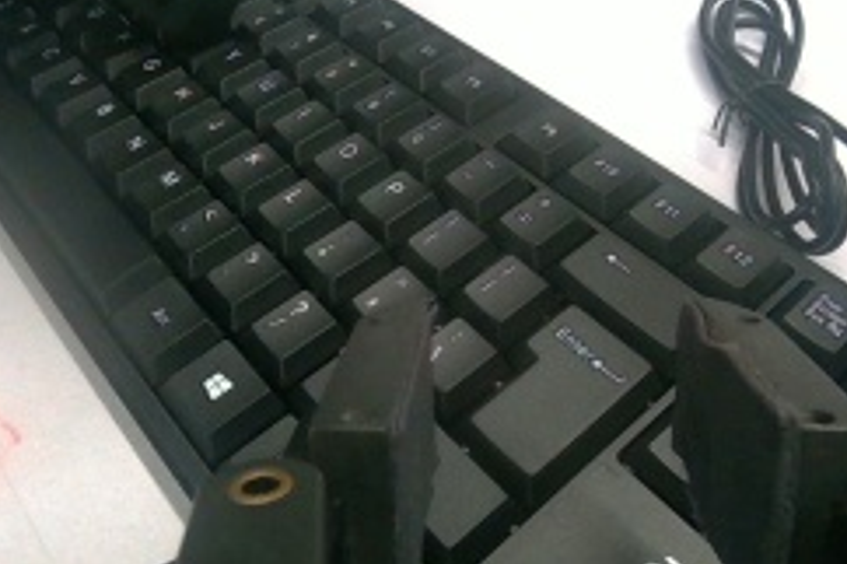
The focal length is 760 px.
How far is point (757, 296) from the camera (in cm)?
15.8
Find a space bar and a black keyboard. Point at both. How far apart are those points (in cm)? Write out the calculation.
Space bar: at (117, 267), depth ≈ 17.1 cm
Black keyboard: at (264, 169), depth ≈ 18.5 cm
Gap in the image plane ≈ 3.8 cm
Depth gap = 18.5 - 17.1 = 1.4 cm
Total distance = sqrt(gap in the image plane^2 + depth gap^2) = sqrt(3.8^2 + 1.4^2) = 4.0 cm
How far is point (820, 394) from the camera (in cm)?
7.7
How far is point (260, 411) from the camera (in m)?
0.148
